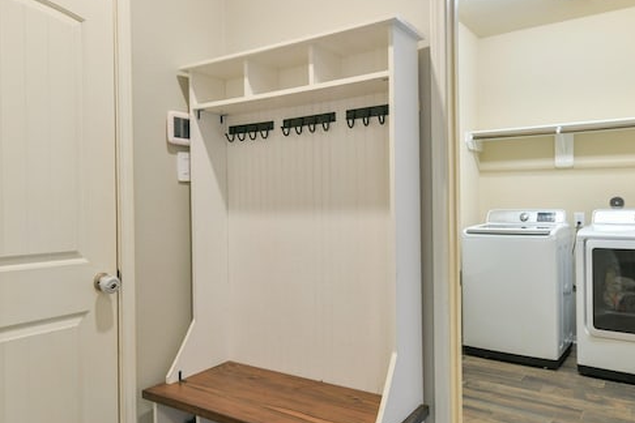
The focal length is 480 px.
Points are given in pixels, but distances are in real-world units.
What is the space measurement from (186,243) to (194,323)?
329 millimetres

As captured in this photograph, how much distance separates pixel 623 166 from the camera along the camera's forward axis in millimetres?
3751

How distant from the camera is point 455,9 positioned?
1.68 meters

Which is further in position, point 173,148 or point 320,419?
point 173,148

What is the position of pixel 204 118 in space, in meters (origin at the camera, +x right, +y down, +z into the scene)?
(-0.48, -0.39, 2.00)

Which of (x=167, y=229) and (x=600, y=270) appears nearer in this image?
(x=167, y=229)

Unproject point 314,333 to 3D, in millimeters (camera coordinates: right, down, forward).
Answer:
(-14, 478, 1878)

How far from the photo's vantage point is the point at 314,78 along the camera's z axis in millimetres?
1649

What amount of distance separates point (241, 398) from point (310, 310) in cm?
41

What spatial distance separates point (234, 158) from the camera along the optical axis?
2088mm

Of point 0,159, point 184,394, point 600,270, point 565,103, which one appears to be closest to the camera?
point 0,159

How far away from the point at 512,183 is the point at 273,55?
310 cm

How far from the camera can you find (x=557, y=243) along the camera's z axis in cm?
349

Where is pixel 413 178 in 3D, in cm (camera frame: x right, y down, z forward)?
(32, -11, 161)

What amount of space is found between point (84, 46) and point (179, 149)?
0.52m

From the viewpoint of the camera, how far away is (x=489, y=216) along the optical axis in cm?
419

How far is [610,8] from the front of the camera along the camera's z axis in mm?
3685

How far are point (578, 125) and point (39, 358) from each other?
3748 mm

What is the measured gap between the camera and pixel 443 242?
1649 millimetres

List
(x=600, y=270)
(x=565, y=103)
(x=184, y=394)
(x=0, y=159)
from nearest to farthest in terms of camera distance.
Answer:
1. (x=0, y=159)
2. (x=184, y=394)
3. (x=600, y=270)
4. (x=565, y=103)

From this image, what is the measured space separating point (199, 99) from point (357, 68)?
2.20 ft

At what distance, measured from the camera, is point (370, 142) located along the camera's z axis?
1.73 meters

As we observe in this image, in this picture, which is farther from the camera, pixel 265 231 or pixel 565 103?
pixel 565 103
